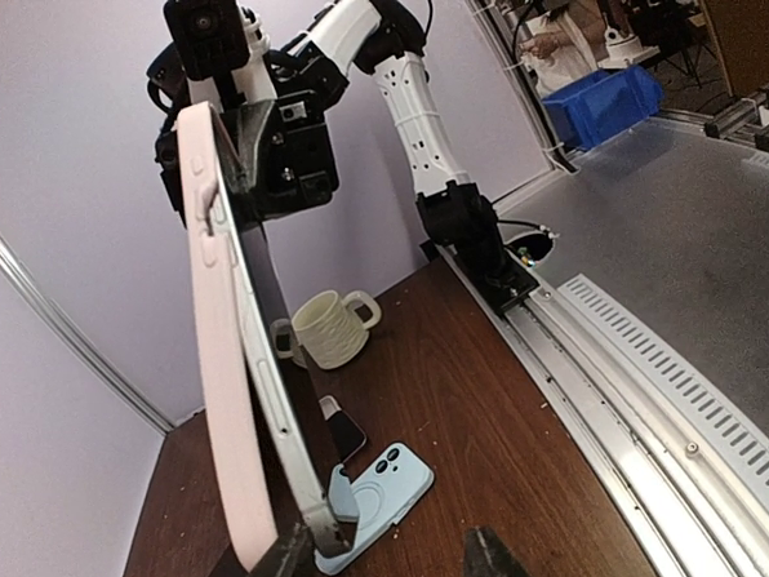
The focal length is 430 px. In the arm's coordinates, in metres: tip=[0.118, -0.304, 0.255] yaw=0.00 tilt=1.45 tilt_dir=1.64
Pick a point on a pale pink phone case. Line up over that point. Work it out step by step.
Pale pink phone case: at (225, 374)
Where the gripper would land: (388, 548)
Error right in the image ≈ -0.015 m
Error up in the image ≈ 0.025 m
Image right, in the arm's axes = (cos(yaw), sin(yaw)) = (cos(0.00), sin(0.00)) = (1.000, 0.000)
Image up, in the arm's axes = (-sin(yaw), cos(yaw)) = (0.000, 1.000)
Move = error right × image right + error up × image up = -0.015 × (1.000, 0.000) + 0.025 × (0.000, 1.000) = (-0.015, 0.025) m
Goal = tip + move = (0.118, -0.304) + (-0.015, 0.025) = (0.103, -0.279) m
Distance to move = √((-0.015)² + 0.025²) = 0.029 m
Already lined up (within 0.02 m)? 0.029 ≥ 0.02, so no
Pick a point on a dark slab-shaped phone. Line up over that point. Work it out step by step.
Dark slab-shaped phone: at (259, 278)
Where the gripper would land: (388, 548)
Error right in the image ≈ -0.006 m
Error up in the image ≈ 0.053 m
Image right, in the arm's axes = (cos(yaw), sin(yaw)) = (cos(0.00), sin(0.00)) = (1.000, 0.000)
Image up, in the arm's axes = (-sin(yaw), cos(yaw)) = (0.000, 1.000)
Move = error right × image right + error up × image up = -0.006 × (1.000, 0.000) + 0.053 × (0.000, 1.000) = (-0.006, 0.053) m
Goal = tip + move = (0.118, -0.304) + (-0.006, 0.053) = (0.112, -0.251) m
Distance to move = √((-0.006)² + 0.053²) = 0.053 m
Already lined up (within 0.02 m)? 0.053 ≥ 0.02, so no
